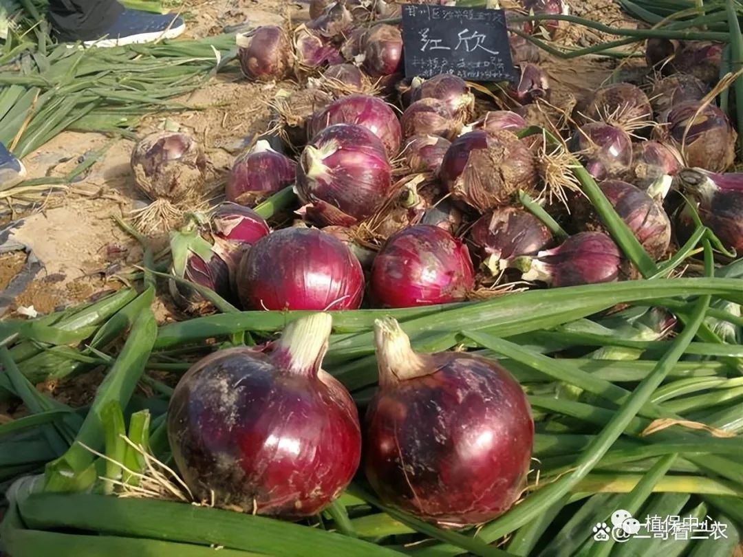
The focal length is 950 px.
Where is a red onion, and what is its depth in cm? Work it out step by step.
Position in the image: (444, 432)
Edge pixels: (380, 321), (493, 517)
Span in the image = √((493 − 380)² + (517 − 321)²) = 226 px
Physical span ≈ 12.0 cm
Distance = focal length × physical span / span in the image = 950 × 12.0 / 226 = 50.4 cm
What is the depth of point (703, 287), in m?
0.61
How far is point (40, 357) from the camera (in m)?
0.67
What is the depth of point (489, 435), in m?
0.49
